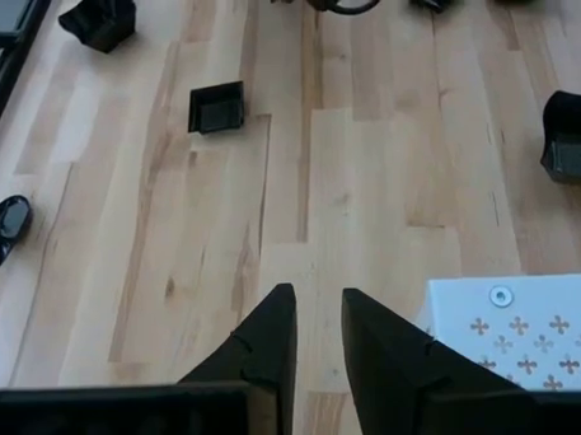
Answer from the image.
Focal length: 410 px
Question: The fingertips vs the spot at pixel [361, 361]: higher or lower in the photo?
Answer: Higher.

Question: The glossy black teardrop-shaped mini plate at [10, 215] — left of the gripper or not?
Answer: Yep.

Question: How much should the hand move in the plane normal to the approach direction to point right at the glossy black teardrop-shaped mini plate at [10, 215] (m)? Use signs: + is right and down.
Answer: -0.305, 0.077

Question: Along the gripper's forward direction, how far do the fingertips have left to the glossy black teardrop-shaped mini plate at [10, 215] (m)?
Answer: 0.321

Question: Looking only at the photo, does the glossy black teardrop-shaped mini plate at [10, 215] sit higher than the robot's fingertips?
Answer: Yep.

